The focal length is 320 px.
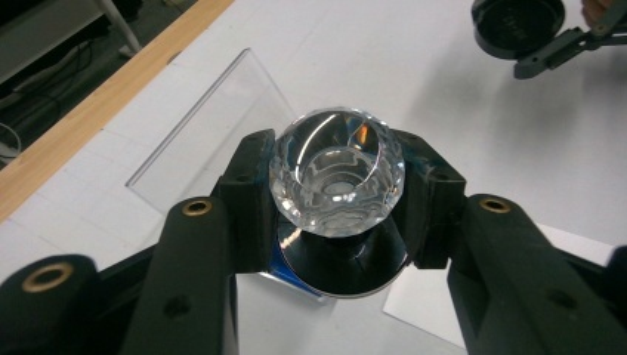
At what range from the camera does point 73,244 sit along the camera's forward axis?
27.8 centimetres

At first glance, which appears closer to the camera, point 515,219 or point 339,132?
point 515,219

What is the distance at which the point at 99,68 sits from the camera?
159.1 centimetres

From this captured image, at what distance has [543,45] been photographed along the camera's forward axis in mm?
245

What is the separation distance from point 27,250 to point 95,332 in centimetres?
30.6

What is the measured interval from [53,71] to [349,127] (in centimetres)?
208.5

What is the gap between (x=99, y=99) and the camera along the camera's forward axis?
1.366ft

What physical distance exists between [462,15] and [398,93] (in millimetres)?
157

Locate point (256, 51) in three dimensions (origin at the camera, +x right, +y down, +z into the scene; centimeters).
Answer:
(-7.0, -15.8, 40.0)

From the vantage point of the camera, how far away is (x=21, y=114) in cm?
146.0

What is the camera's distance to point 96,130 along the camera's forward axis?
0.381 meters

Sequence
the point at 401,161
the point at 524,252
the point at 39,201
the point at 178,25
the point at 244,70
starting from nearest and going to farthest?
the point at 524,252
the point at 401,161
the point at 244,70
the point at 39,201
the point at 178,25

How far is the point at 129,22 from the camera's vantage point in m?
1.774

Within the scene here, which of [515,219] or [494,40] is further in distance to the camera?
[494,40]

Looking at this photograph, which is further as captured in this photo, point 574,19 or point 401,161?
point 574,19

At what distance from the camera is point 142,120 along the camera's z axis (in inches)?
14.02

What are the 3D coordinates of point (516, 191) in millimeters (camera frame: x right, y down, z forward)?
(162, 11, 251)

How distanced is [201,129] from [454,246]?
0.188 metres

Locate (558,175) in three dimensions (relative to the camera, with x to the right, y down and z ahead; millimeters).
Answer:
(197, -2, 254)

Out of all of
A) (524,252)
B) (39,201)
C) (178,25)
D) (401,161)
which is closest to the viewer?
(524,252)

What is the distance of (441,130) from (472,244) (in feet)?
0.800

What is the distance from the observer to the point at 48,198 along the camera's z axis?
1.022ft

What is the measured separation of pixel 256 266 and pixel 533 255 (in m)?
0.064
